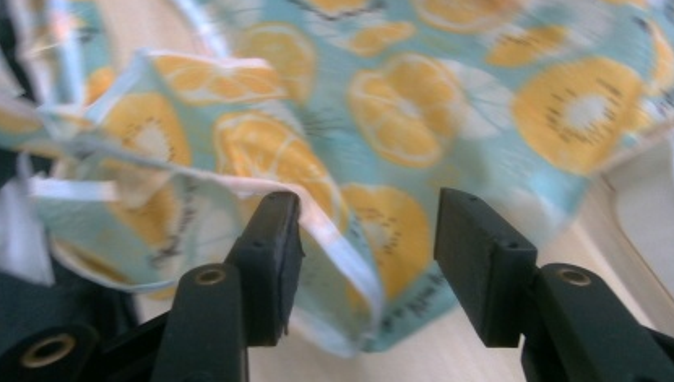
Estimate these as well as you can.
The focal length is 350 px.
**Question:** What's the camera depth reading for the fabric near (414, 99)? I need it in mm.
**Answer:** 146 mm.

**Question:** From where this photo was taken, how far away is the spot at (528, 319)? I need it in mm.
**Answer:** 67 mm.

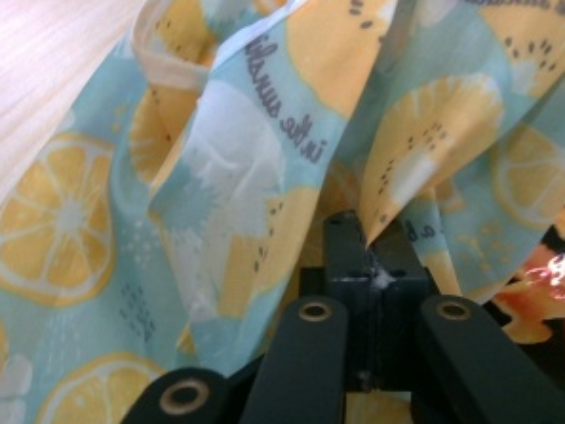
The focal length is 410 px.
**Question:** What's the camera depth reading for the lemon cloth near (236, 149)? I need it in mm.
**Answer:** 102 mm.

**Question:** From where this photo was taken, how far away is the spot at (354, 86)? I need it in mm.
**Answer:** 89 mm.

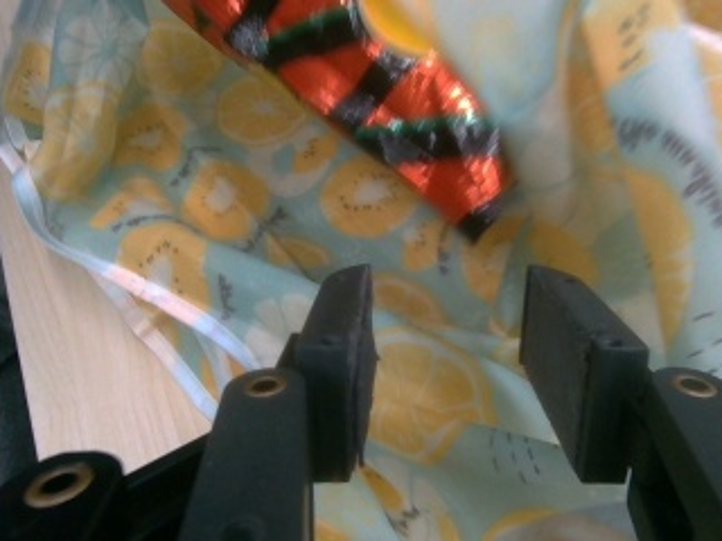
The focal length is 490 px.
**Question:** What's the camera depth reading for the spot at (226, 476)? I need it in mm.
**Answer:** 55 mm.

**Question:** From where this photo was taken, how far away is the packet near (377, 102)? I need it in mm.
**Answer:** 159 mm.

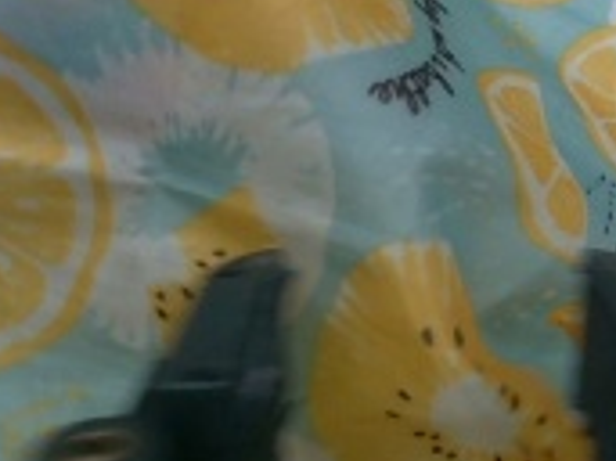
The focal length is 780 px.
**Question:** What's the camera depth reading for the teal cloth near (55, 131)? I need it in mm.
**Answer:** 144 mm.

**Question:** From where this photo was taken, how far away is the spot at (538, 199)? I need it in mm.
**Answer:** 142 mm.

